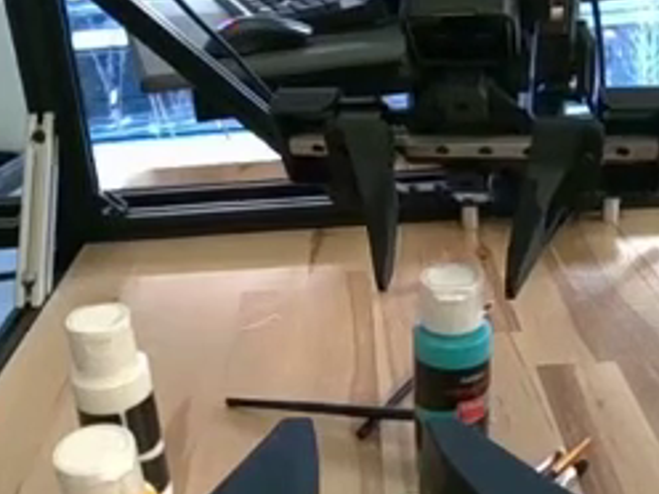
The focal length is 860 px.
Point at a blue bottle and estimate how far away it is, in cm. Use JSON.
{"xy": [450, 335], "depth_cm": 36.5}
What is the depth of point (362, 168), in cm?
38.8
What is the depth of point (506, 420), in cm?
43.9
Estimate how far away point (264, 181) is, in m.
0.740
